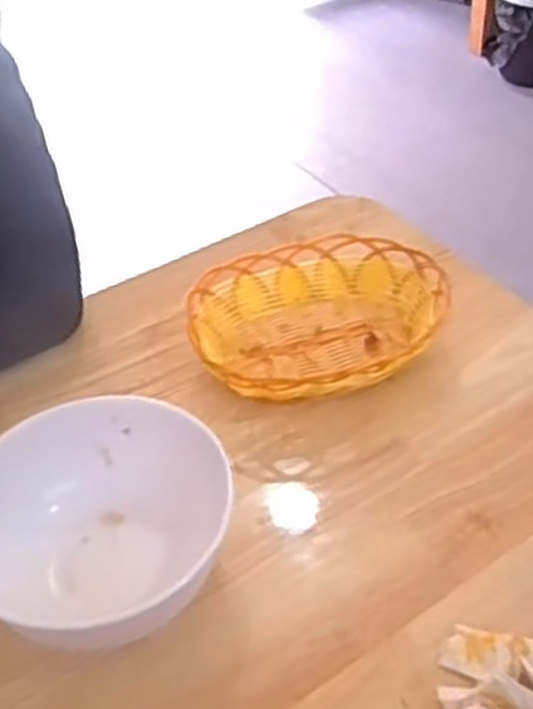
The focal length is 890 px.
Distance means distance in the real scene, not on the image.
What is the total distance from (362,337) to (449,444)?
105 mm

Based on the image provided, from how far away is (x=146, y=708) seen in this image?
480 mm

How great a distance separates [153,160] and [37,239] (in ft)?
5.805

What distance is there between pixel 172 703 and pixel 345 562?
0.123 meters

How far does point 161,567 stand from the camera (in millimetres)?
531

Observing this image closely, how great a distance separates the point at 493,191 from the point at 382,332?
1717 mm

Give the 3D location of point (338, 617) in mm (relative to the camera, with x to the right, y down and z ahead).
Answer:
(41, 147, 506)

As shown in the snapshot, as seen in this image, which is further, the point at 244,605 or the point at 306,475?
the point at 306,475

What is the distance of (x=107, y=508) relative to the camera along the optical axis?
549 mm

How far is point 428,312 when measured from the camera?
65.2 cm

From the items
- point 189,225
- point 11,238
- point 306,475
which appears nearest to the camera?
point 306,475

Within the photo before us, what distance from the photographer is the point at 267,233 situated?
801 mm

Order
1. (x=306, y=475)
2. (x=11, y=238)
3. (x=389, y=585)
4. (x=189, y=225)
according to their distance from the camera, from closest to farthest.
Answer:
(x=389, y=585) < (x=306, y=475) < (x=11, y=238) < (x=189, y=225)

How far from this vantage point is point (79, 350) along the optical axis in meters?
0.683

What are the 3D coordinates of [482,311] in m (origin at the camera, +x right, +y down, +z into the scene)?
(0.172, -0.035, 0.700)

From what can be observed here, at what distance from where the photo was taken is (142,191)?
2.259m

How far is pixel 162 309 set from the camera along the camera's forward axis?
712mm

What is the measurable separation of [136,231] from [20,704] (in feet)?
5.616

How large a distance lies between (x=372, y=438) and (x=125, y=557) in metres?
0.183

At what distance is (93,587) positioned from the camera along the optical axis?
521mm

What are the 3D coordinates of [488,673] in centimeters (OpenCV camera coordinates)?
(11.7, 16.6, 46.8)

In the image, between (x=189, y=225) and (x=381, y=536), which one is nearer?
(x=381, y=536)

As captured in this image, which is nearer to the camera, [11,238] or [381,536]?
[381,536]
